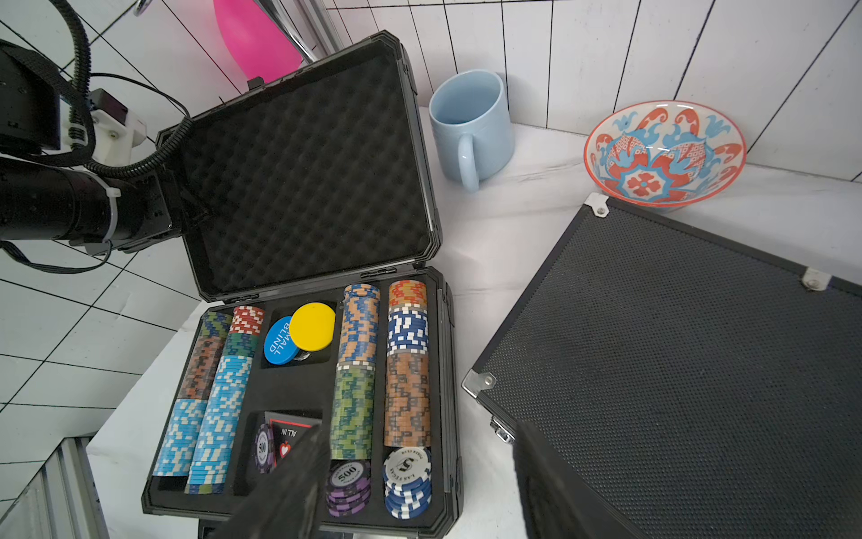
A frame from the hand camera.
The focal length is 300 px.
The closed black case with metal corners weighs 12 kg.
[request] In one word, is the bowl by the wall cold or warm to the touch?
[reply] Unknown
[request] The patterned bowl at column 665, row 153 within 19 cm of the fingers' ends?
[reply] No.
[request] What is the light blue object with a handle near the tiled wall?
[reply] It is a mug.
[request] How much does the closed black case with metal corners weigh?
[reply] It weighs 12 kg.
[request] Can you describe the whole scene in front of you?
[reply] An open black case filled with stacks of colourful poker chips sits on a white surface, next to a large closed black case with metal corners. Behind them are a mug and a decorated bowl against white tiled walls. A black robot arm with cables reaches in from the left, and dark gripper fingers show at the bottom edge.
